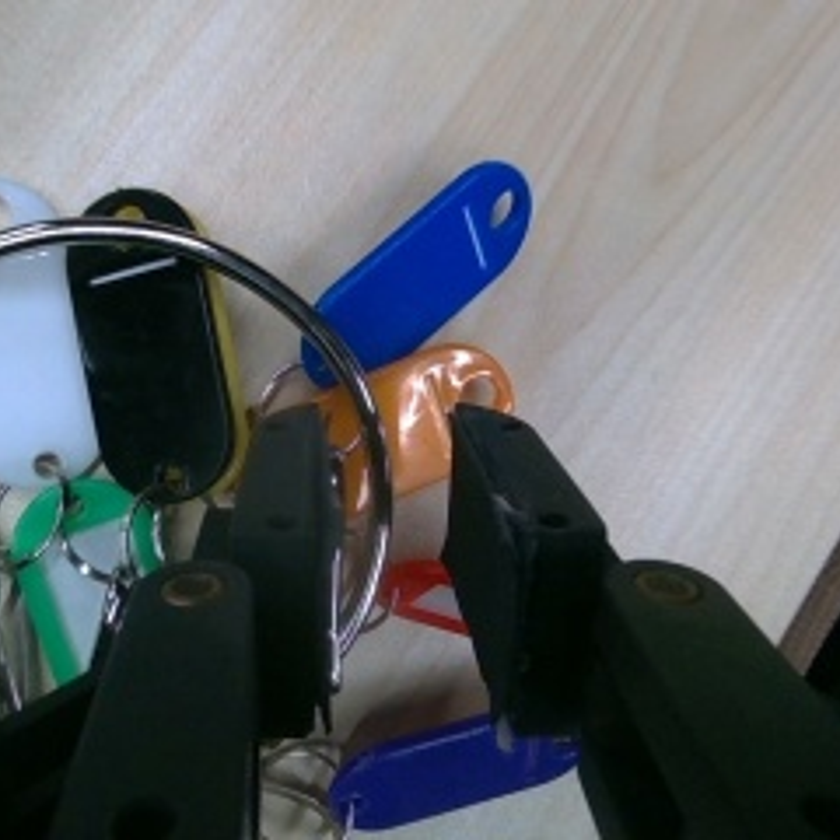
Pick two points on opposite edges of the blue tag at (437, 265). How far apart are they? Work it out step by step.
Real size: about 1.5 cm
Endpoints: (404, 228), (467, 299)
Apparent size = sqrt((467 - 404)^2 + (299 - 228)^2) = 95 px
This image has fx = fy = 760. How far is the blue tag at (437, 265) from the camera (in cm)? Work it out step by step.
Distance = focal length * real size / apparent size = 760 * 1.5 / 95 = 12.0 cm
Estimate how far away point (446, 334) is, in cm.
13.2
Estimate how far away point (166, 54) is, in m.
0.123
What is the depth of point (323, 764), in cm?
12.8
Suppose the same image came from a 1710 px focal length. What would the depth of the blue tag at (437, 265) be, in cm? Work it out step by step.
Distance = focal length * real size / apparent size = 1710 * 1.5 / 95 = 27.0 cm
